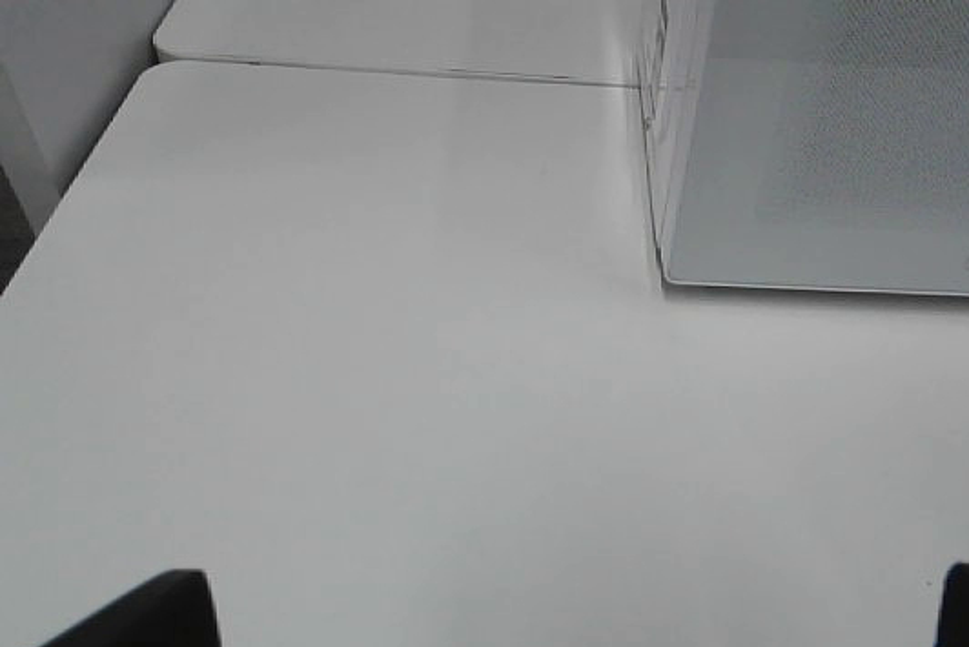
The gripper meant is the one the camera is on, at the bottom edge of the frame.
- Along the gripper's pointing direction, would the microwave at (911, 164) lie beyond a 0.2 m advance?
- Yes
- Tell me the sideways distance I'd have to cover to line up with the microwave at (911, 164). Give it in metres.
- 0.177 m right
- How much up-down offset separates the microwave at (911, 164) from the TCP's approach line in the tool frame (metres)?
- 0.019 m up
